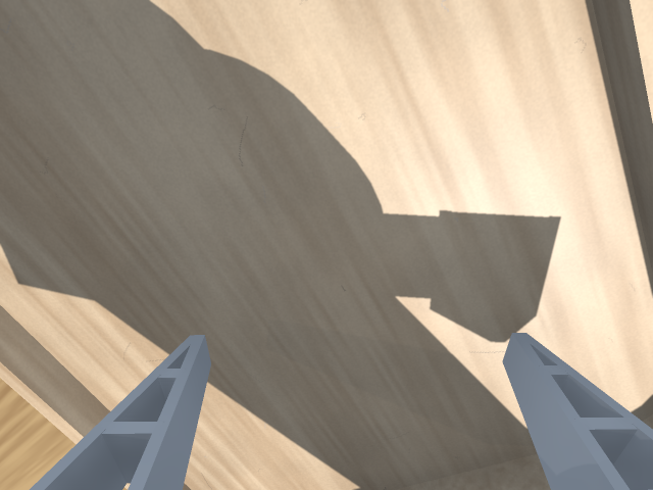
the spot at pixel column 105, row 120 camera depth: 0.11 m
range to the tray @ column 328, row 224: 0.11 m
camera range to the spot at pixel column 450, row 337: 0.13 m
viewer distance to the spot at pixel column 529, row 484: 0.14 m
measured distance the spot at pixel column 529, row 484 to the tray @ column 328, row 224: 0.12 m
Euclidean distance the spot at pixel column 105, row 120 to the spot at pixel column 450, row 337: 0.11 m
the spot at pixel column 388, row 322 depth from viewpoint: 0.13 m
